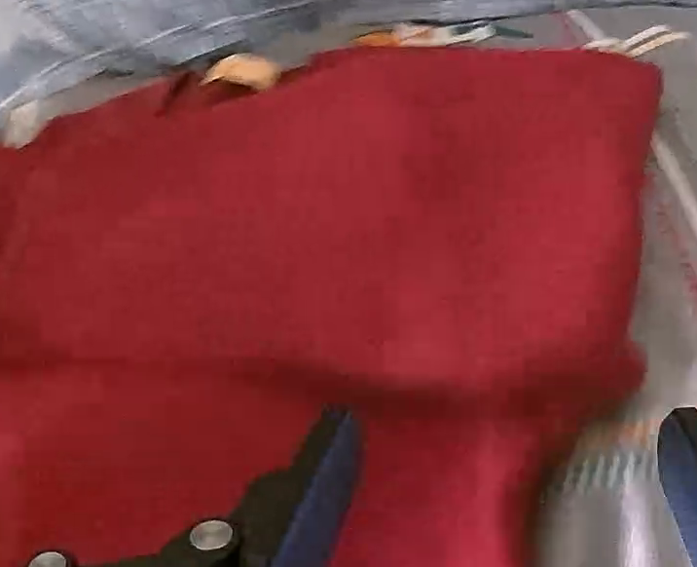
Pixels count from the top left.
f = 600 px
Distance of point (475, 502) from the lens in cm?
Roughly 14cm from the viewpoint.
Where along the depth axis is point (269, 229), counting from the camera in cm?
20cm from the camera.
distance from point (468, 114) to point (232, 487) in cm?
~14cm
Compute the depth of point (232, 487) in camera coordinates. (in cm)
Around 17cm.
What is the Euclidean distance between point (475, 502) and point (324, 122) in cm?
Best guess: 14cm.
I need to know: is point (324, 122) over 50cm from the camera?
no
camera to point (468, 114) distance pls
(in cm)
About 19cm.
